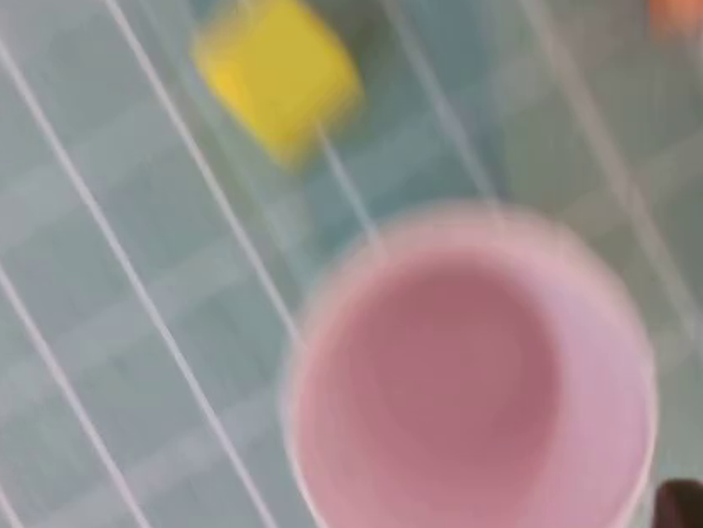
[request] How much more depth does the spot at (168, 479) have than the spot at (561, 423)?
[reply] 6.5 cm
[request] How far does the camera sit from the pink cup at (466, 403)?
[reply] 33.9 cm
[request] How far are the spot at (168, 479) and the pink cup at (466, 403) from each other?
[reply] 11.7 cm
